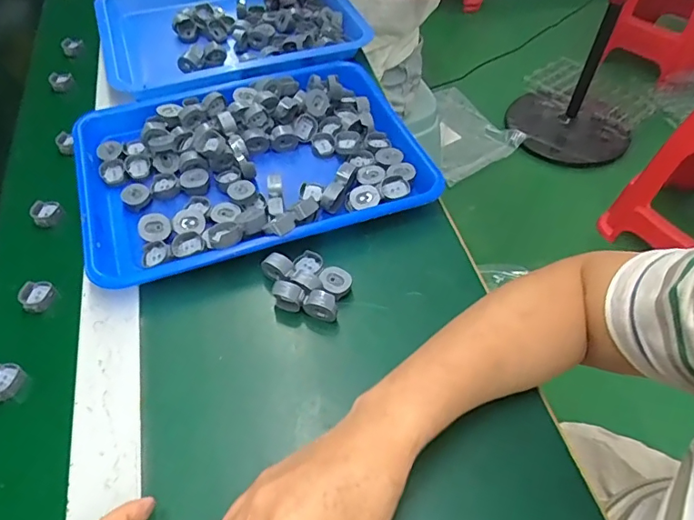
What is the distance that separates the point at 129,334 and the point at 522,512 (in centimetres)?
32.1

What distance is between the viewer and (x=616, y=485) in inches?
17.98

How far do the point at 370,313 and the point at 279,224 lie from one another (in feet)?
0.367

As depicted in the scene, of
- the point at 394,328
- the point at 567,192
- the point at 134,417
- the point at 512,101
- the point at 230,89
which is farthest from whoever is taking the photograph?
the point at 512,101

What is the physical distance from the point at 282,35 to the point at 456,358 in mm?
524

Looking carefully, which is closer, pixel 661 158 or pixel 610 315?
pixel 610 315

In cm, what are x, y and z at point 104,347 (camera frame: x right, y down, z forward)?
(-19.6, 7.1, 40.0)

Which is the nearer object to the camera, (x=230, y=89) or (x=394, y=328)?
(x=394, y=328)

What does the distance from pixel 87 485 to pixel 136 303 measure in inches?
5.68

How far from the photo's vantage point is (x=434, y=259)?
1.537ft

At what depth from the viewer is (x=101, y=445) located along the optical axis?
0.356 m

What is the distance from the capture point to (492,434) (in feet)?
1.209

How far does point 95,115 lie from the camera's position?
53.6cm

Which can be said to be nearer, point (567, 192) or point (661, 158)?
point (661, 158)

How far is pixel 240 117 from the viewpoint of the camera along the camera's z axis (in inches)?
20.58

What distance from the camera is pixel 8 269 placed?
447 mm

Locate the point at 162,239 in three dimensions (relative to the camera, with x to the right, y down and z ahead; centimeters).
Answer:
(-16.6, -1.8, 44.7)

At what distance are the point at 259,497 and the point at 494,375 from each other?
0.169m

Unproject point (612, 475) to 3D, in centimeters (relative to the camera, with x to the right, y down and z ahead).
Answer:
(23.9, 19.4, 46.6)

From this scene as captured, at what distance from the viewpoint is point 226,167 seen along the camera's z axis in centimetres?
50.4

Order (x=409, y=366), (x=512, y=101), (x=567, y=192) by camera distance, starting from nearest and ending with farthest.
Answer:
(x=409, y=366) → (x=567, y=192) → (x=512, y=101)

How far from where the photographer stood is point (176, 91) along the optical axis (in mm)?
579

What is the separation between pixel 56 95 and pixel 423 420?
1.986 feet
